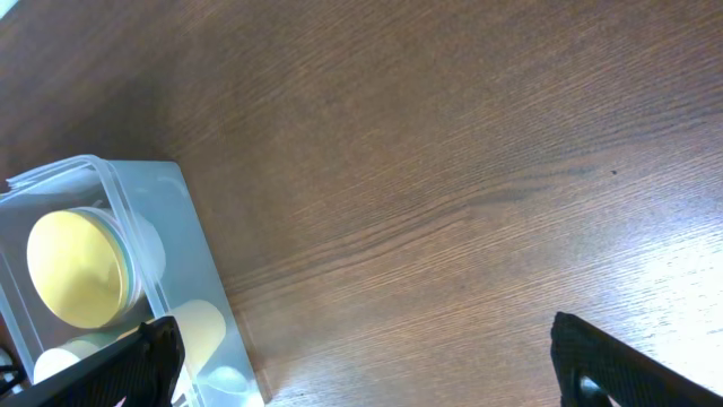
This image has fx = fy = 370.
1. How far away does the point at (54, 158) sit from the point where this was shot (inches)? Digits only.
17.1
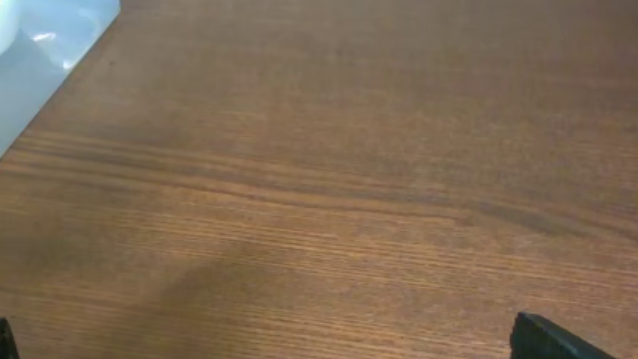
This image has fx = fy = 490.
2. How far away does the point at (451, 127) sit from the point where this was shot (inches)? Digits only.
12.8
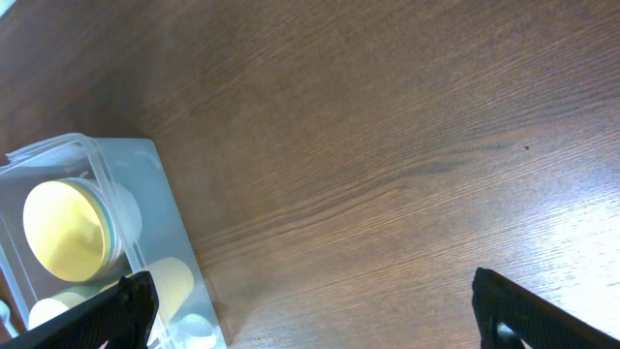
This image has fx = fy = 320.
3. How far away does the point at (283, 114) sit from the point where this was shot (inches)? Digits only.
13.1
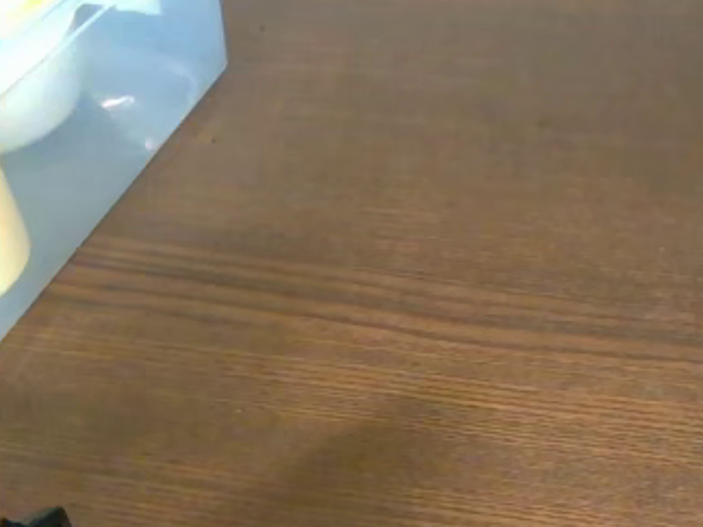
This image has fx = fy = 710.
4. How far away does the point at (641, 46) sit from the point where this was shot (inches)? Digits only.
16.0
